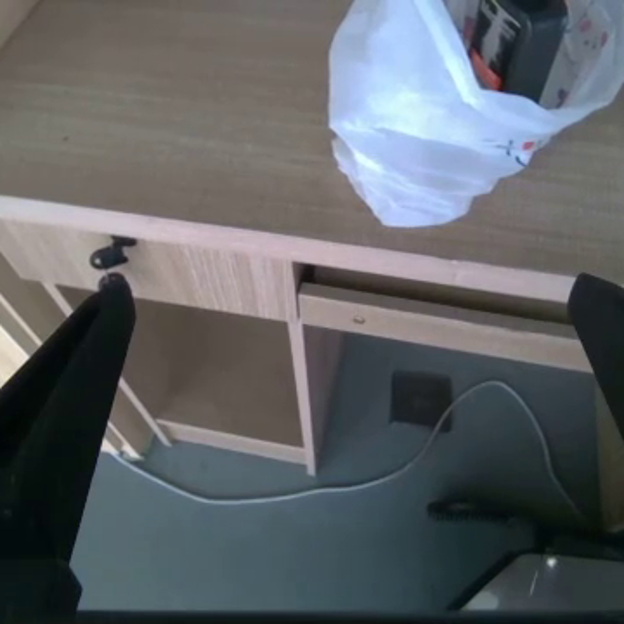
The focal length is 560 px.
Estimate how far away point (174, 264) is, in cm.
49.4
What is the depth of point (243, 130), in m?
0.464
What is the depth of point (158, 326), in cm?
91.8
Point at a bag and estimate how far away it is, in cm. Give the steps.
Position in the image: (437, 136)
Edge pixels: (330, 113), (588, 113)
Size in the image = 588 − 330 = 258 px
Real size ≈ 16.6 cm
Distance = focal length × real size ÷ size in the image = 560 × 16.6 ÷ 258 = 36.0 cm
